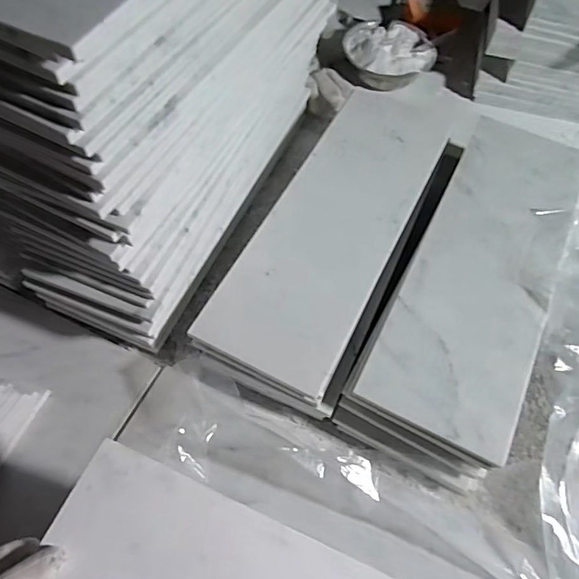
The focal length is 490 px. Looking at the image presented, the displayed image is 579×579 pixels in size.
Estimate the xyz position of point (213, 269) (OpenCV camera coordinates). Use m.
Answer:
(-0.102, -0.027, 0.662)

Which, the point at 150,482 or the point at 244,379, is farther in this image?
the point at 244,379

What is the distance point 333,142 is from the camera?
2.206ft

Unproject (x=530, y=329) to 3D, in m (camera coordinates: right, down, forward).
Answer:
(0.259, 0.043, 0.532)

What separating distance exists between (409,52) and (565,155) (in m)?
0.31

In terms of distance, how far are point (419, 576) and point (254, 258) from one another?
14.52 inches

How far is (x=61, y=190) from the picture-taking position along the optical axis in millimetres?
397

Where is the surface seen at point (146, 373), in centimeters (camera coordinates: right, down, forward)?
(-16.5, 9.7, 56.9)

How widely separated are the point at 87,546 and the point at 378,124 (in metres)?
0.60

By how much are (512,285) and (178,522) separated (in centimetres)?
42.1

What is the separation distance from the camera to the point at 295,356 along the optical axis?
1.715ft

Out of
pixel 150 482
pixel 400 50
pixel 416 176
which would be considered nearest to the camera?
pixel 150 482

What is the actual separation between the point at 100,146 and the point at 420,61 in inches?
24.92

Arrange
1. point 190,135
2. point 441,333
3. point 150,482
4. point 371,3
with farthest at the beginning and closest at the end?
1. point 371,3
2. point 441,333
3. point 190,135
4. point 150,482

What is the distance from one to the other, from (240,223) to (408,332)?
0.972 ft

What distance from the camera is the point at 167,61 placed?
1.282ft

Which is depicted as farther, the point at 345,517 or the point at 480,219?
the point at 480,219

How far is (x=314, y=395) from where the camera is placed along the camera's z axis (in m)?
0.50

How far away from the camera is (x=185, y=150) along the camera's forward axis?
463mm

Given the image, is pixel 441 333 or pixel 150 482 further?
pixel 441 333

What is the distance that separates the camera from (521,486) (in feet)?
1.73

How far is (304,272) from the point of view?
22.58 inches

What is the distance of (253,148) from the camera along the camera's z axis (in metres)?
0.62
